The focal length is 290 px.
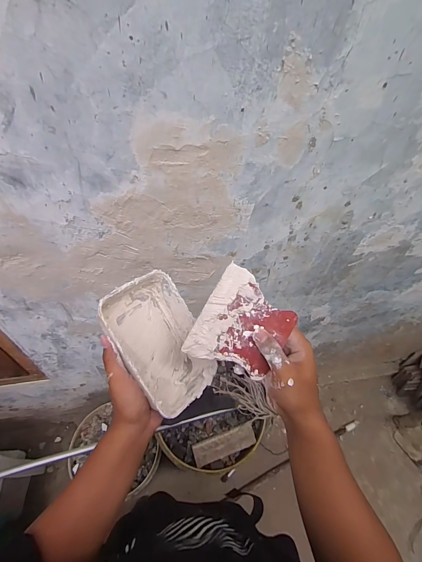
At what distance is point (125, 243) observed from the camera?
0.566 metres

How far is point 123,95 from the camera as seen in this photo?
1.223 feet

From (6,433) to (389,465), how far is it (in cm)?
181.3

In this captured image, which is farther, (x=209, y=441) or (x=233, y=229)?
(x=209, y=441)

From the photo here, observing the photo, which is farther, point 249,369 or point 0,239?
point 0,239

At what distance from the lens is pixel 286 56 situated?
0.370 metres

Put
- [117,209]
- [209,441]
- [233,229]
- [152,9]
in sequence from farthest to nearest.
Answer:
[209,441] → [233,229] → [117,209] → [152,9]

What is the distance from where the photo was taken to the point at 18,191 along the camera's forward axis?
0.449m

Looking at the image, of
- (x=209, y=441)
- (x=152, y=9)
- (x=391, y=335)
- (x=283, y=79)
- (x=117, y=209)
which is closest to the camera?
(x=152, y=9)

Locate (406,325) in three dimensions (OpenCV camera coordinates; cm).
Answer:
(81.0, 18.3, 119.3)

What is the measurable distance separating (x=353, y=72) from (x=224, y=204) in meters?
0.266

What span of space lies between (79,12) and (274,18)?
219mm

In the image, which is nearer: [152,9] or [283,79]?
[152,9]

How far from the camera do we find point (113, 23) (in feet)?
1.042

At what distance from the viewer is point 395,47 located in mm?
384

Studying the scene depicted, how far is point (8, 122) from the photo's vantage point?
375 millimetres

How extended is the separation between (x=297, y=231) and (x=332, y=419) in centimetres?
129.3

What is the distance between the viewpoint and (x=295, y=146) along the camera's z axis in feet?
1.536

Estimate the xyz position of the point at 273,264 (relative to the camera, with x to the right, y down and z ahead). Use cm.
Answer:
(15.2, -3.9, 70.4)

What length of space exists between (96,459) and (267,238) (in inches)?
19.33

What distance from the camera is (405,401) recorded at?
5.317ft

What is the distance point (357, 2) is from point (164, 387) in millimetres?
530

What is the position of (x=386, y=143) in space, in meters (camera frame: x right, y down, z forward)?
(0.303, -0.237, 0.498)
